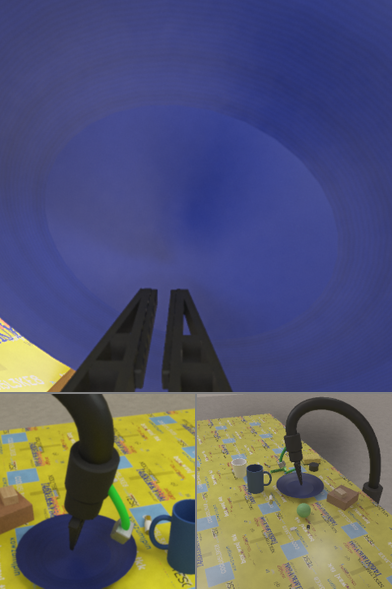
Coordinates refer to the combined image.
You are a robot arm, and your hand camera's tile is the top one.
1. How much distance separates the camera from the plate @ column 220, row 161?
Maybe 94 millimetres.
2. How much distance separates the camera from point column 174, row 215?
Maybe 110 millimetres.
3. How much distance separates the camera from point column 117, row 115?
Maybe 92 millimetres.
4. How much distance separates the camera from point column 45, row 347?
Maybe 155 millimetres.
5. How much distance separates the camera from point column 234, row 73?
Maybe 75 millimetres.
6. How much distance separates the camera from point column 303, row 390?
Maybe 137 millimetres.
